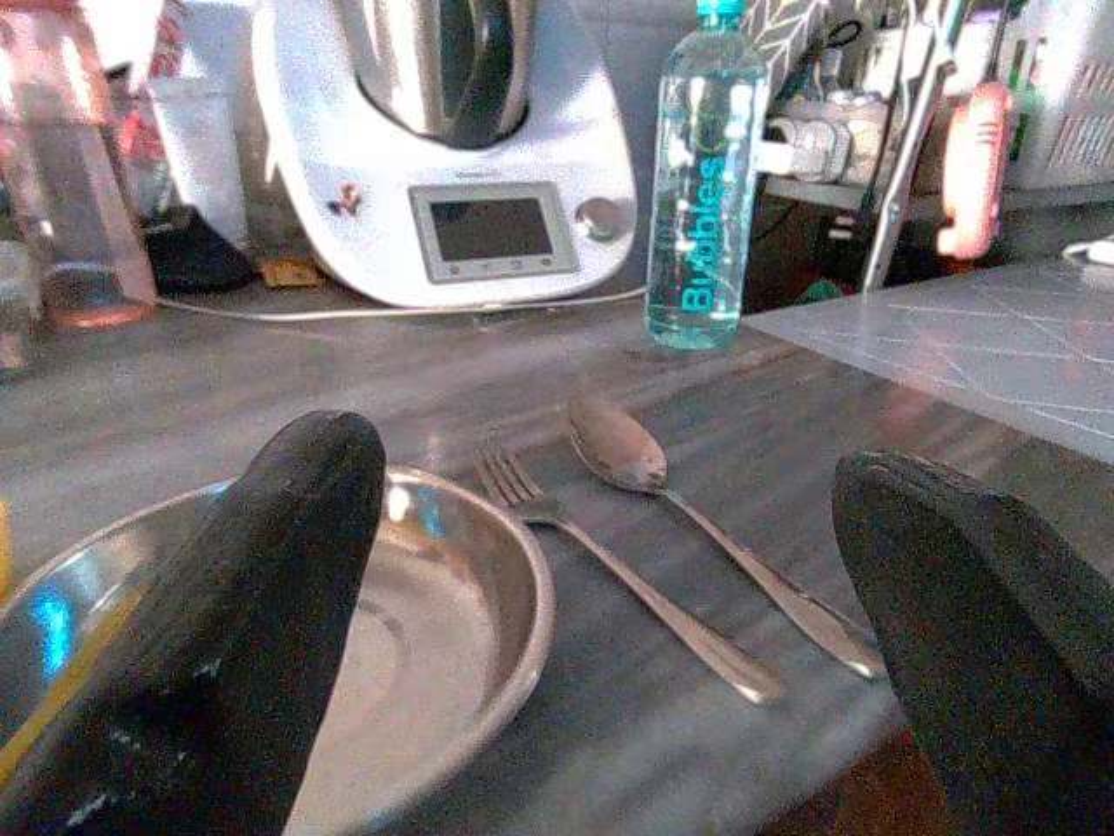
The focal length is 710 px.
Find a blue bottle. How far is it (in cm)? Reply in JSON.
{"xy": [714, 91], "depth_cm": 43.8}
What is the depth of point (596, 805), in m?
0.19
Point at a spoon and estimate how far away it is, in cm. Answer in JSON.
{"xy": [617, 448], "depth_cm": 34.6}
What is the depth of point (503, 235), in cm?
56.0
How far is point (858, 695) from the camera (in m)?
0.22
